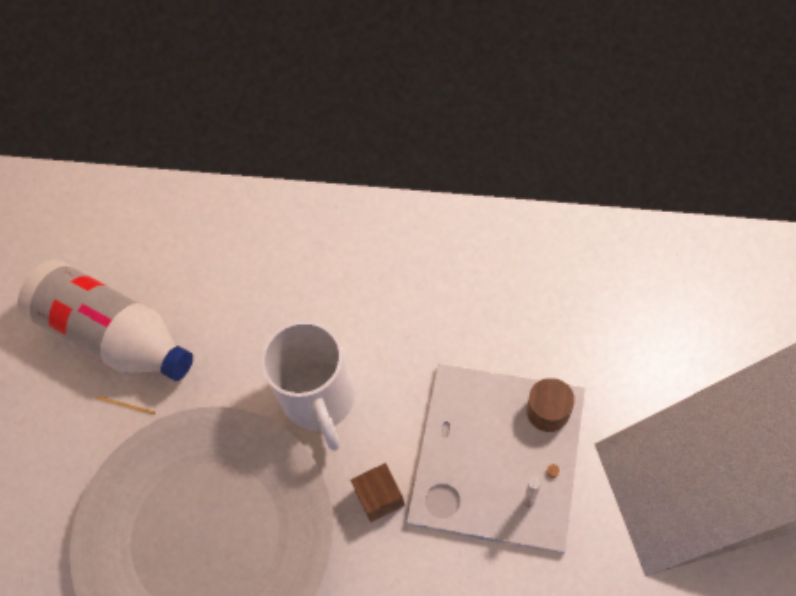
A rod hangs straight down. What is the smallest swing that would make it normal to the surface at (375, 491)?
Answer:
About 0°.
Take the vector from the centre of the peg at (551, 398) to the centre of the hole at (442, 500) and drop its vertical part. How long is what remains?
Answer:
About 0.125 m.
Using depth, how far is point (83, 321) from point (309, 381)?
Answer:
About 0.211 m.
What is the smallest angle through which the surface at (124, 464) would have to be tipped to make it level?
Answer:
About 14°.
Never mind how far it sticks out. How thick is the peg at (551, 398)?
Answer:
About 0.039 m.
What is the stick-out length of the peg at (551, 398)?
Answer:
About 0.032 m.
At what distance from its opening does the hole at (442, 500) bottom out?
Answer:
About 0.005 m.
